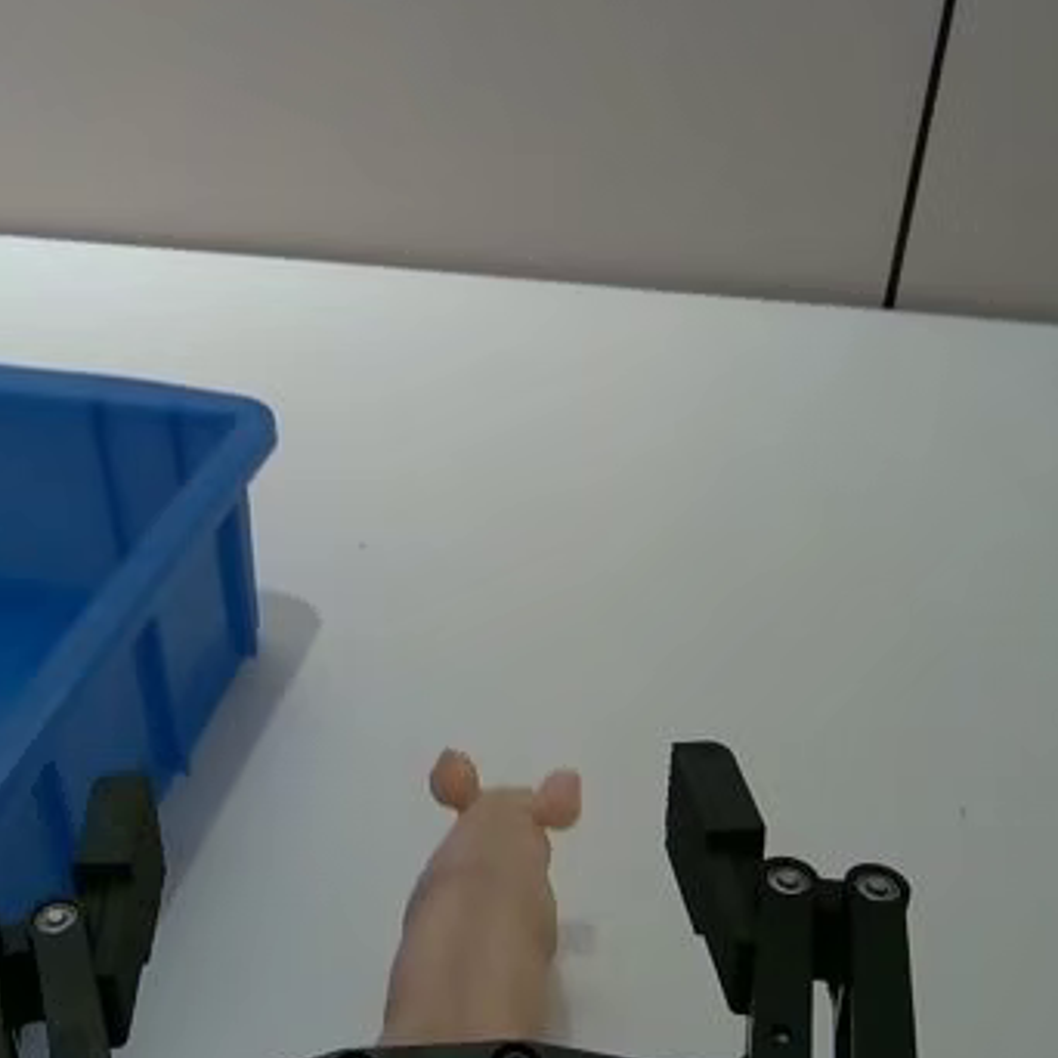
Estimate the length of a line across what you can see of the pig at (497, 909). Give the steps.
Actual size ≈ 2.7 cm
Edges: (412, 895), (559, 920)
Size in the image = √((559 − 412)² + (920 − 895)²) = 149 px
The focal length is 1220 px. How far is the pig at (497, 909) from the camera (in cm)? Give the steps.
Depth = focal length × actual size ÷ size in the image = 1220 × 2.7 ÷ 149 = 22.1 cm
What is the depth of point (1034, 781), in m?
0.301
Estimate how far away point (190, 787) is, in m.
0.307
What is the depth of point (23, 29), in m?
0.562
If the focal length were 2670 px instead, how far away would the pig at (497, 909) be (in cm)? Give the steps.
Depth = focal length × actual size ÷ size in the image = 2670 × 2.7 ÷ 149 = 48.4 cm
